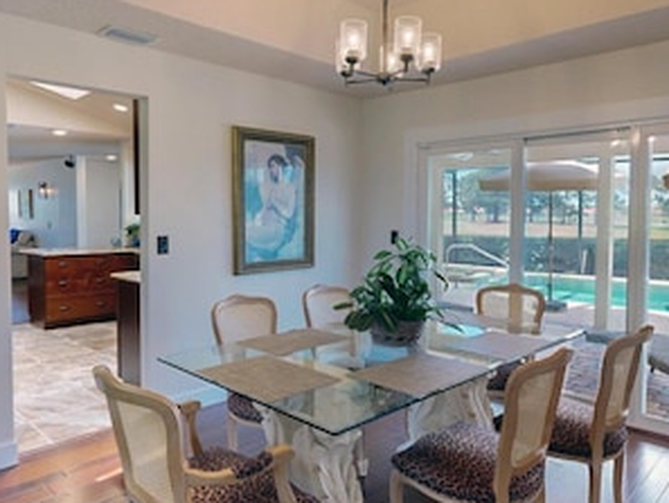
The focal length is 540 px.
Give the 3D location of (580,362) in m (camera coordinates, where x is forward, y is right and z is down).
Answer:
(3.88, 1.79, 0.79)

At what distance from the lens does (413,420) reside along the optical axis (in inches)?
98.7

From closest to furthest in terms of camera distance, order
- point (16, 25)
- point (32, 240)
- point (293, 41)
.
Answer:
point (16, 25) → point (293, 41) → point (32, 240)

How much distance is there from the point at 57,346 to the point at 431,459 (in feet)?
15.0

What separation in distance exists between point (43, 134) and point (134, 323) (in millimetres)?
4075

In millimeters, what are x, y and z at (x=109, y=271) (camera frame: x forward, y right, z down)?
(6519, -2678, 230)

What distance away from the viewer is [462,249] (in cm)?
429

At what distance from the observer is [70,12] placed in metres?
2.78

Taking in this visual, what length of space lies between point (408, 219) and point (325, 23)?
1.70 metres

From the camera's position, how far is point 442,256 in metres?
4.43

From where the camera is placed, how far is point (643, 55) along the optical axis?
10.3 feet

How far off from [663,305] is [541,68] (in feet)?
5.64

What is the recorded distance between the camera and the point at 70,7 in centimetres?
272

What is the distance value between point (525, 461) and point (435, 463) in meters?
0.33

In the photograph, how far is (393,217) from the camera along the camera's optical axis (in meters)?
4.58

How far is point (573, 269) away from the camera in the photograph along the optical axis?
3624 millimetres

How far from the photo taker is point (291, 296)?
4.37 m

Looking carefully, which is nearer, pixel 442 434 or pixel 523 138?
pixel 442 434

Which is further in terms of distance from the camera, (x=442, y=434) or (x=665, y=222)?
(x=665, y=222)

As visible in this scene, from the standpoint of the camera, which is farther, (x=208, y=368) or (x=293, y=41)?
(x=293, y=41)

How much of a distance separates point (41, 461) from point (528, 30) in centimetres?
365

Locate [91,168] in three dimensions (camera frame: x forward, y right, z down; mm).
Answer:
(9300, -4151, -1448)

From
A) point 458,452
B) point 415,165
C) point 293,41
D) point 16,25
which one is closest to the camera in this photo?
point 458,452
